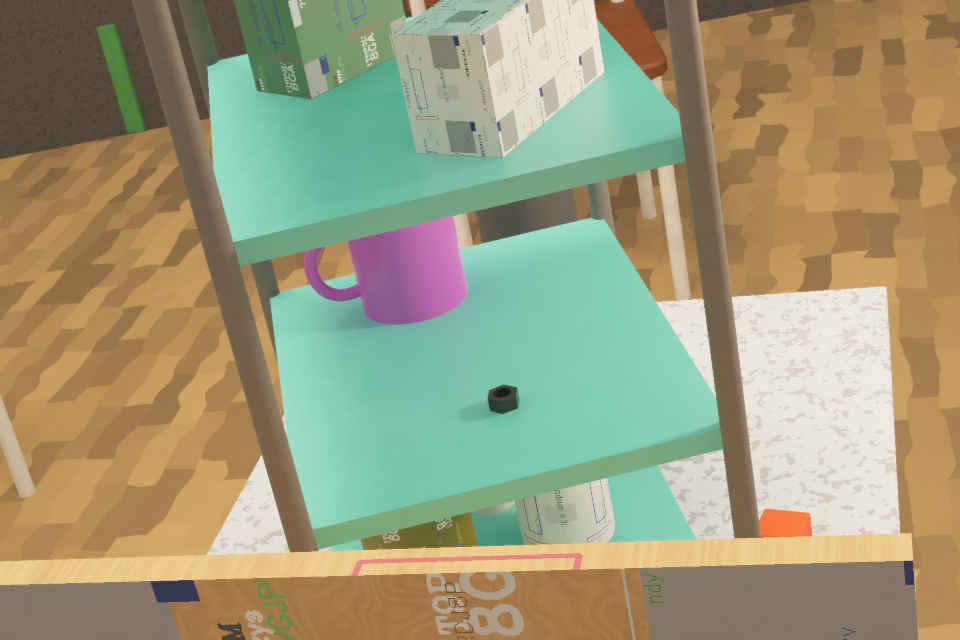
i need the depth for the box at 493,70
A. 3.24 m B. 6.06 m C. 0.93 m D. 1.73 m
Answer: C. 0.93 m
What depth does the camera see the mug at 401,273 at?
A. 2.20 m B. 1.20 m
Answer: B. 1.20 m
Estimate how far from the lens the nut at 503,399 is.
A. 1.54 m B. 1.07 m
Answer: B. 1.07 m
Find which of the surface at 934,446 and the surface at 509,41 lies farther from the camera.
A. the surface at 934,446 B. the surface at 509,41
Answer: A. the surface at 934,446
